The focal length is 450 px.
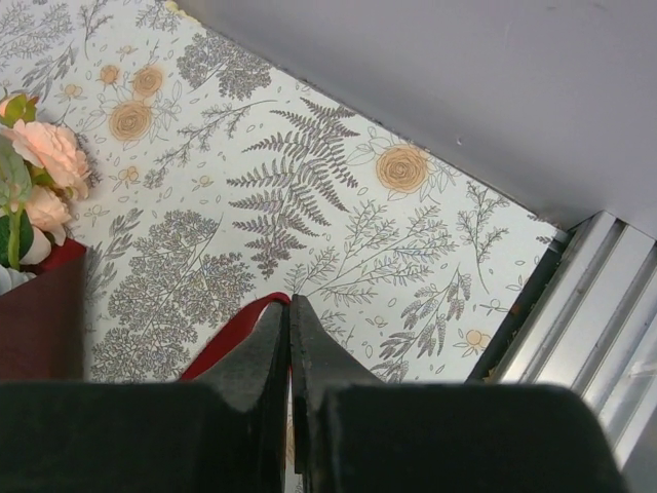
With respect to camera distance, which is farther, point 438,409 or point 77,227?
point 77,227

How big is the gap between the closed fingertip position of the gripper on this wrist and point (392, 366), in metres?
0.191

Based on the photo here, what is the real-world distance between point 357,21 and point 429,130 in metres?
0.103

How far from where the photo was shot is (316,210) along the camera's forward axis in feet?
1.152

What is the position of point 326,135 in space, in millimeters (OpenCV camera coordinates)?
(-2, -92, 368)

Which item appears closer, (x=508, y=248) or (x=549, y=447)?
(x=549, y=447)

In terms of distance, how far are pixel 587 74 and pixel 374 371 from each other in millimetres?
223

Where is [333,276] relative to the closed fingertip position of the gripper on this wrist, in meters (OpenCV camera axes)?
(0.016, 0.003, 0.188)

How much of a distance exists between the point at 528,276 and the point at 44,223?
1.211 feet

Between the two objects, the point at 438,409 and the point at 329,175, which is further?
the point at 329,175

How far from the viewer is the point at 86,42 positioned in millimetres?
401

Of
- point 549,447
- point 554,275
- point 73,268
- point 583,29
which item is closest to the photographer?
point 549,447

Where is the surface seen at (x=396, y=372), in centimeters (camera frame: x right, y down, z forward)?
(4.8, 8.9, 31.8)

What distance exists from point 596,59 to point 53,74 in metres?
0.428

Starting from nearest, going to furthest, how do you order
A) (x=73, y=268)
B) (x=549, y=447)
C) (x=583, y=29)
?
(x=549, y=447) < (x=583, y=29) < (x=73, y=268)

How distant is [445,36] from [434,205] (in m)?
0.119

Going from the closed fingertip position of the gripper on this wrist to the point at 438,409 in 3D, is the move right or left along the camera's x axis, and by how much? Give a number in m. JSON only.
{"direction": "right", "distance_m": 0.021}

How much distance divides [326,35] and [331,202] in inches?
5.24

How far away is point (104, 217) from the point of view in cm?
35.3

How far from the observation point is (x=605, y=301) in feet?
1.074

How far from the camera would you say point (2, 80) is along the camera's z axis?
393 millimetres

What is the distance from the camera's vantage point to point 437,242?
34.2 cm

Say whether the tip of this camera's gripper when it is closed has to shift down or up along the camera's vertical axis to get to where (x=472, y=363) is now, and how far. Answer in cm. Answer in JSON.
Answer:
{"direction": "down", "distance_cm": 6.2}

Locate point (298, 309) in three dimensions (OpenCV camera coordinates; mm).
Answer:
(-9, 18, 126)

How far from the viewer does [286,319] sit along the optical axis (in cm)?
11.6

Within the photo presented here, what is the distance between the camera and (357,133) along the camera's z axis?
36.8 cm

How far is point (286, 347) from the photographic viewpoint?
100 mm
